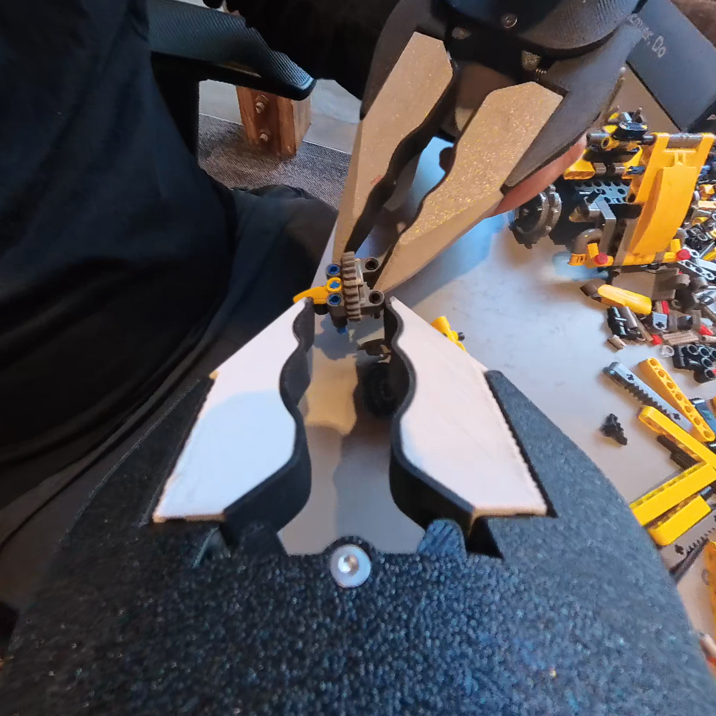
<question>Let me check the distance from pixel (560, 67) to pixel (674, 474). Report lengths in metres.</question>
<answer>0.223 m</answer>
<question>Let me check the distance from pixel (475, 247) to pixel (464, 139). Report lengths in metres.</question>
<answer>0.133 m</answer>
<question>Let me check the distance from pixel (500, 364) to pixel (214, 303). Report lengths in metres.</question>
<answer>0.230 m</answer>
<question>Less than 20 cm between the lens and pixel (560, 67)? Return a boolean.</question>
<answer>true</answer>
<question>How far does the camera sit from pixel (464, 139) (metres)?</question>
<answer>0.136 m</answer>
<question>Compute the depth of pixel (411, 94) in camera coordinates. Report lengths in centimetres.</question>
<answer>13.9 cm</answer>
